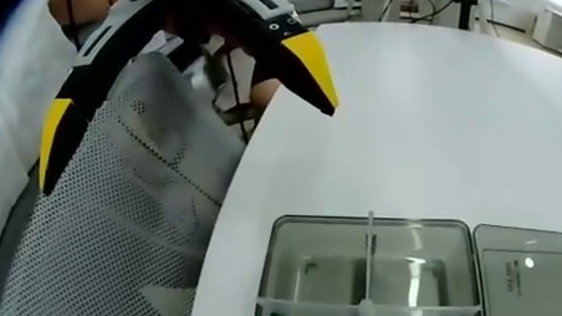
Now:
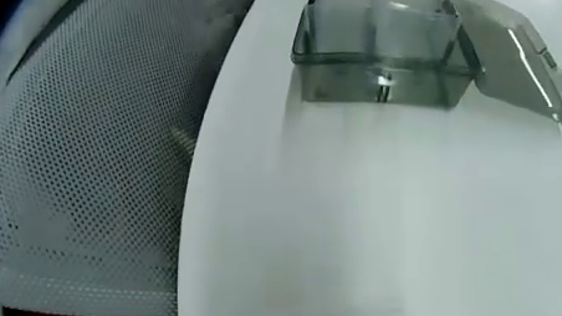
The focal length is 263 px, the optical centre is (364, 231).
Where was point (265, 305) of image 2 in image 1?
out of view
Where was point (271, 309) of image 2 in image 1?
out of view
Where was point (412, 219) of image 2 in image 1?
out of view
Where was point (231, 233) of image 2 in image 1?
out of view
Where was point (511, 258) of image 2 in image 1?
out of view
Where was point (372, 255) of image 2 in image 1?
out of view
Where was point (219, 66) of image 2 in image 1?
out of view
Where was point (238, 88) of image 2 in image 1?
out of view
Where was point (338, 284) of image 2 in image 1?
out of view
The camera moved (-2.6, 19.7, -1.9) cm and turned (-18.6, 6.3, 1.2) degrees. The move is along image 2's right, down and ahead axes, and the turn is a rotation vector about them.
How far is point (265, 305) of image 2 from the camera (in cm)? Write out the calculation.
In image 1: out of view, so can't triangulate
Depth ≈ 14.0 cm
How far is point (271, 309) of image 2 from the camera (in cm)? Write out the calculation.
In image 1: out of view, so can't triangulate
Depth ≈ 14.0 cm
